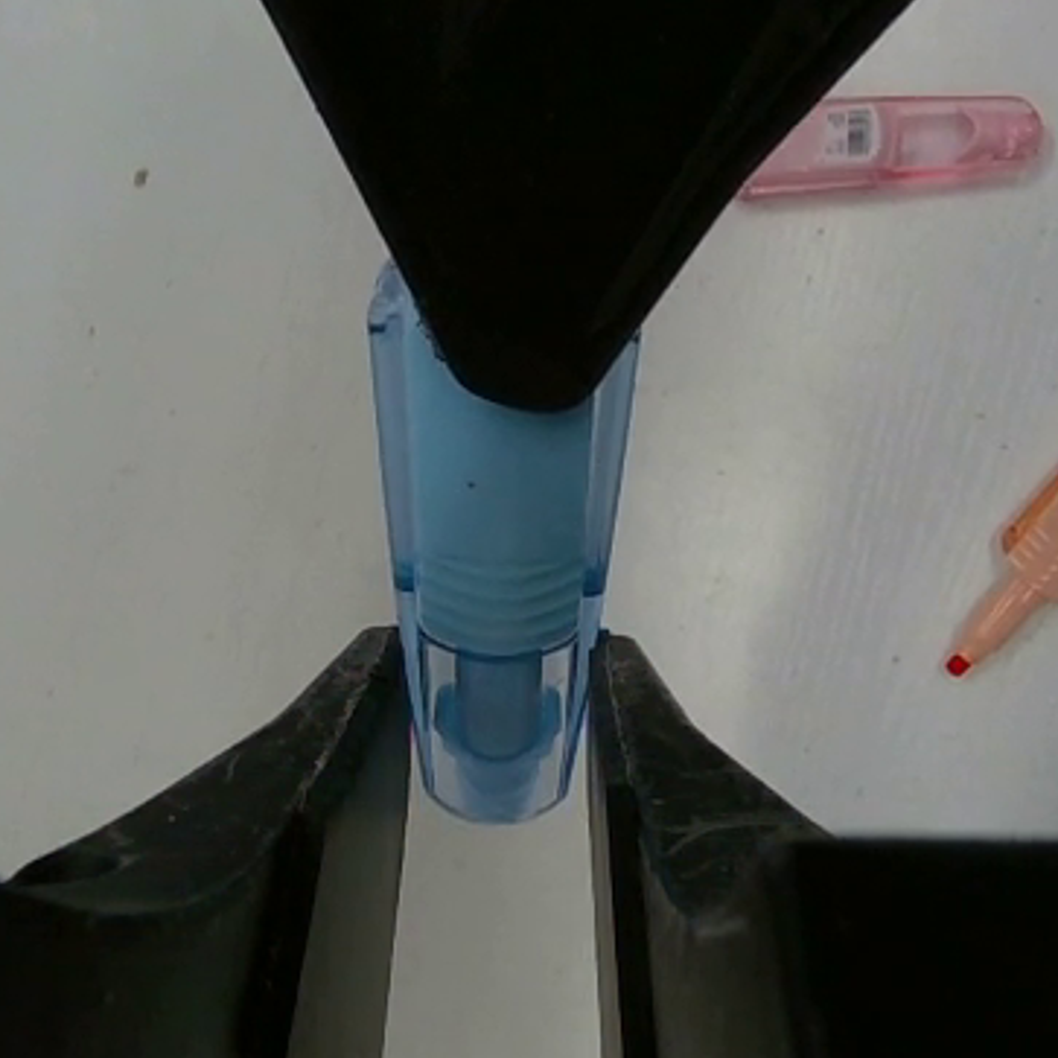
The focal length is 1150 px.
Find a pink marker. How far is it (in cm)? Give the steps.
Position in the image: (852, 144)
Endpoints: (888, 98), (893, 188)
Size in the image = sqrt((893 - 888)^2 + (188 - 98)^2) = 90 px
Real size ≈ 2.4 cm
Distance = focal length * real size / size in the image = 1150 * 2.4 / 90 = 30.7 cm
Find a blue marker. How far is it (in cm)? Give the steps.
Position in the image: (496, 494)
Endpoints: (390, 537), (606, 568)
Size in the image = sqrt((606 - 390)^2 + (568 - 537)^2) = 218 px
Real size ≈ 2.6 cm
Distance = focal length * real size / size in the image = 1150 * 2.6 / 218 = 13.7 cm
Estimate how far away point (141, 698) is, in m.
0.386
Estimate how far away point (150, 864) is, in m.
0.074
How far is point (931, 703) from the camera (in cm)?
31.3
